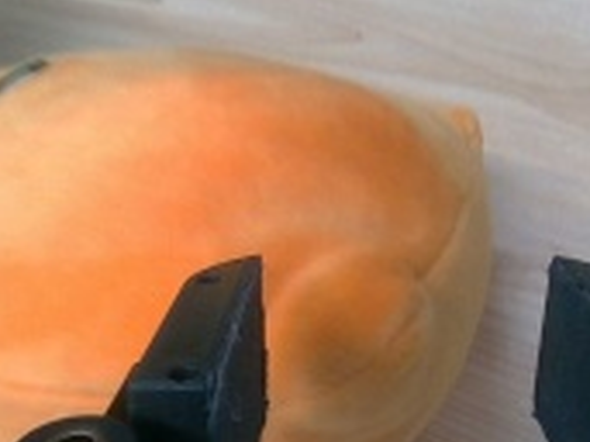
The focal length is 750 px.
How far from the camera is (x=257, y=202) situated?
0.157 m

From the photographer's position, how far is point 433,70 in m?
0.265

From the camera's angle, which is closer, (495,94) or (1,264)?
(1,264)

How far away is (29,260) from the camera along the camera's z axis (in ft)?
0.507

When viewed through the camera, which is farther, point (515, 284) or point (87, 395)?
point (515, 284)

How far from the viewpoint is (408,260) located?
16.3 centimetres

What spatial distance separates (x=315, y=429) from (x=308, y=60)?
0.165m

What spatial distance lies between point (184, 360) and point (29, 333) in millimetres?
76

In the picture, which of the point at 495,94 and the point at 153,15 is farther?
the point at 153,15

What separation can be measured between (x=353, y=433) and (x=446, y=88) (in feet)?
0.457

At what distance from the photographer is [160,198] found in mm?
155

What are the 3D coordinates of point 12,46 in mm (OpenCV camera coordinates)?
(-124, -76, 344)

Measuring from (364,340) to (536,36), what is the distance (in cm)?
15.4

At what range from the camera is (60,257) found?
0.151 m

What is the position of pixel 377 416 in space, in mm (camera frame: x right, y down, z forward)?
(19, 44, 164)

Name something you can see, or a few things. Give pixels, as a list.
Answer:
- plush (170, 277)

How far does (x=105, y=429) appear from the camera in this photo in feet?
0.238

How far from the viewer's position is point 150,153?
161 millimetres
